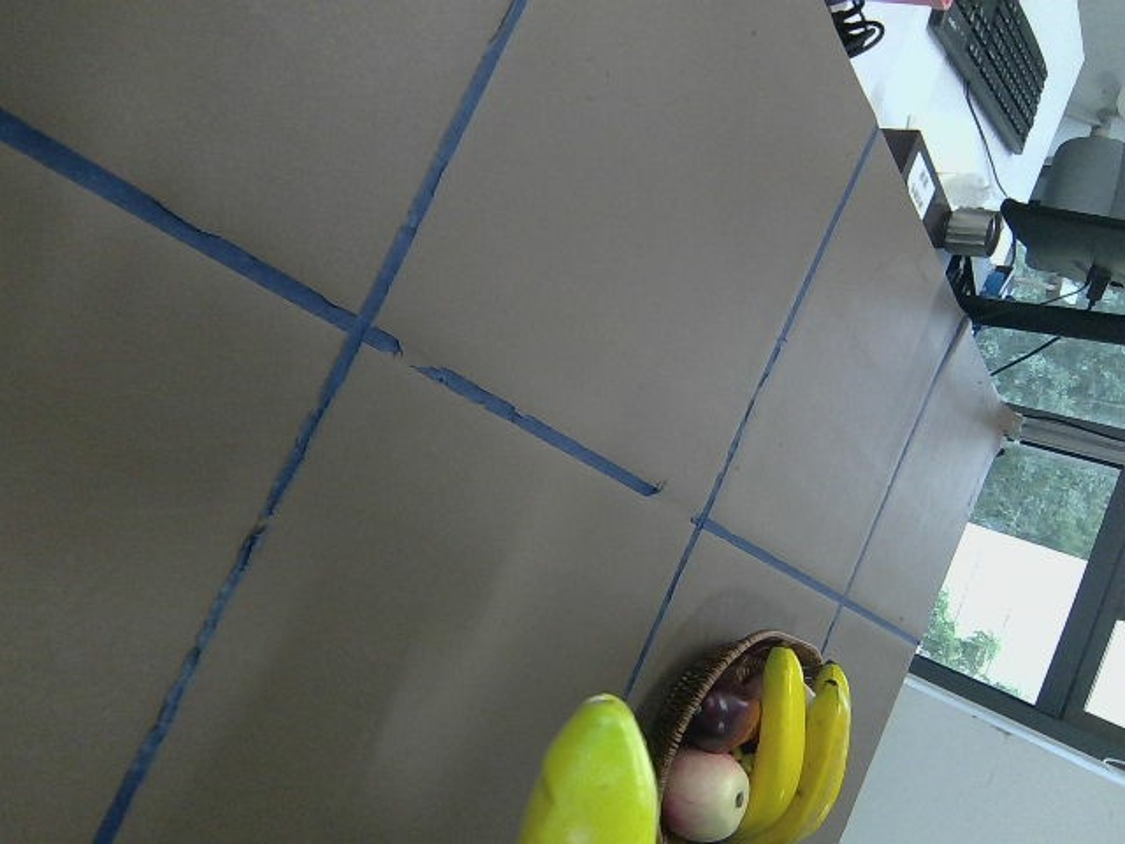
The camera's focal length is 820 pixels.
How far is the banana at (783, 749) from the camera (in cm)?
75.0
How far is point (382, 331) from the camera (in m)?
0.419
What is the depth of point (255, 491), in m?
0.390
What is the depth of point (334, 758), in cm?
47.0
